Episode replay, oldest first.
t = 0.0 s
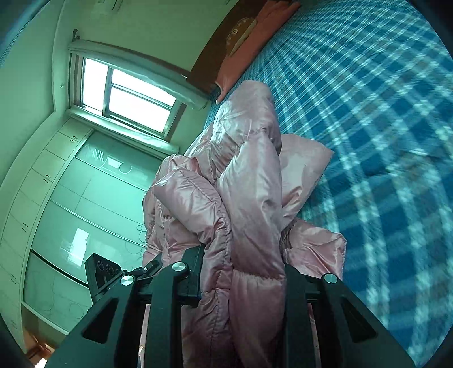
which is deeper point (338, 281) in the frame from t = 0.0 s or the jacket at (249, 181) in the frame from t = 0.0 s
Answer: The jacket at (249, 181) in the frame from t = 0.0 s.
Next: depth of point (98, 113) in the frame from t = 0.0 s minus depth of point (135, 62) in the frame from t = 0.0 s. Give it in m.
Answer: Around 0.69 meters.
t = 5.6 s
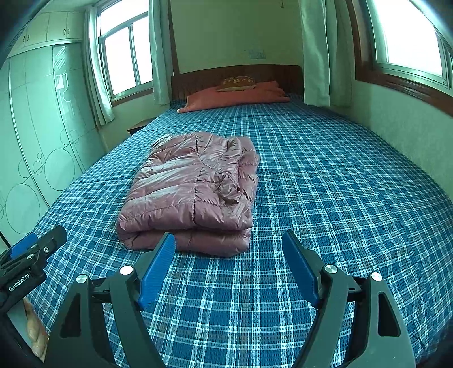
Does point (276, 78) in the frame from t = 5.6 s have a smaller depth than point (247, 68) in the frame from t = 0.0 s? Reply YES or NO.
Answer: NO.
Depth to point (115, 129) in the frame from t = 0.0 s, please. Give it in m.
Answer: Around 1.96 meters.
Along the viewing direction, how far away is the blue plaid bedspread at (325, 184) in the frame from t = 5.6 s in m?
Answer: Around 0.39 meters.
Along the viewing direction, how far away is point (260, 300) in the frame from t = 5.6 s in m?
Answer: Around 0.21 meters.
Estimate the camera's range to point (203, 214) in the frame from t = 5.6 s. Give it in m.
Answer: Around 0.27 meters.
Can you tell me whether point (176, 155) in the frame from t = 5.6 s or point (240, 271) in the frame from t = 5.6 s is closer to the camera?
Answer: Point (240, 271) in the frame from t = 5.6 s.
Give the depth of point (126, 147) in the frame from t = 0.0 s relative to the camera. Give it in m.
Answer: Around 2.27 meters.
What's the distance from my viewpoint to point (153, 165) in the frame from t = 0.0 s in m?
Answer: Around 2.40 meters.
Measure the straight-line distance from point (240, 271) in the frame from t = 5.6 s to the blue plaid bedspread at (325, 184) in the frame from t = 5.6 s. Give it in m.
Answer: Around 0.31 meters.
